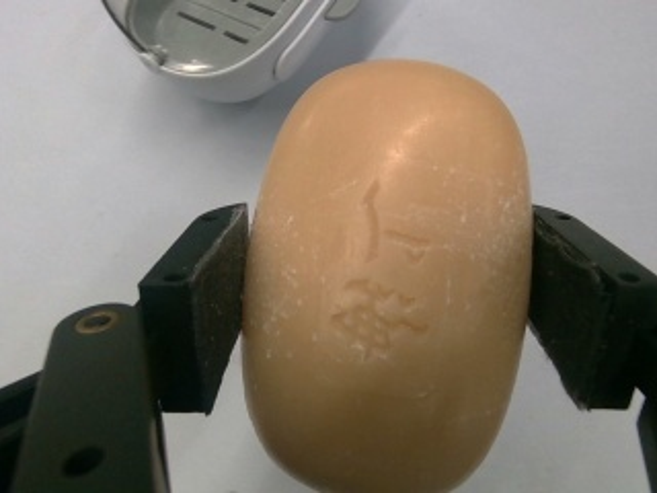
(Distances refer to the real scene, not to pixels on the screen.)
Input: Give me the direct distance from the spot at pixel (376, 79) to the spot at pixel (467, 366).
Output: 2 in
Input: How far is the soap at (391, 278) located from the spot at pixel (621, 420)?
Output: 7 in
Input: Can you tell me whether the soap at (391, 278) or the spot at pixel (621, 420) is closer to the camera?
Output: the soap at (391, 278)
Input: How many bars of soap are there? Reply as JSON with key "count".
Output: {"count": 1}
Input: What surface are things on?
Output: A plain, pale grey-white surface
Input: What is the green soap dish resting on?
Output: The dish is grey-white, not green; it's on a pale surface.
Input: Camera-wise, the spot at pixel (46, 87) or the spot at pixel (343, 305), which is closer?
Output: the spot at pixel (343, 305)
